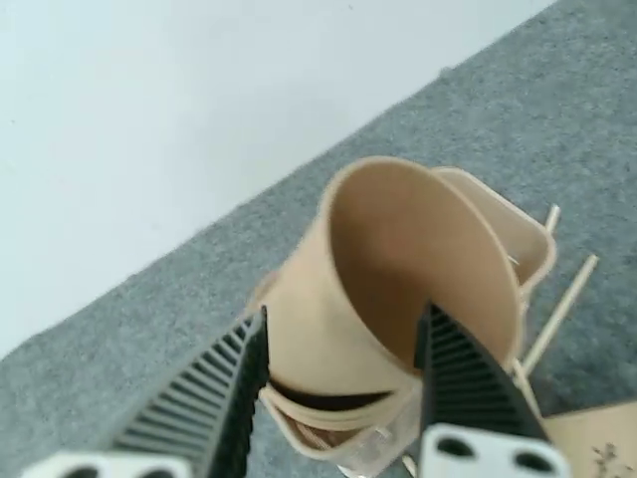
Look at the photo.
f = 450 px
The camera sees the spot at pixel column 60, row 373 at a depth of three hundred thirty-six millimetres.
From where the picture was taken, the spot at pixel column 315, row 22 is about three hundred twenty-eight millimetres away.
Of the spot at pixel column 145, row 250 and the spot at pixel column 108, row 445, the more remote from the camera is the spot at pixel column 145, row 250.
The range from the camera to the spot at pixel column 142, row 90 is three hundred twenty millimetres.
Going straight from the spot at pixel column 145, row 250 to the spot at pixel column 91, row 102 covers one hundred seventeen millimetres.
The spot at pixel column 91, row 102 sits three hundred twelve millimetres from the camera.
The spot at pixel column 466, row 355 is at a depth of one hundred one millimetres.
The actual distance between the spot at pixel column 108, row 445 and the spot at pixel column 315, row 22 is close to three hundred fourteen millimetres.
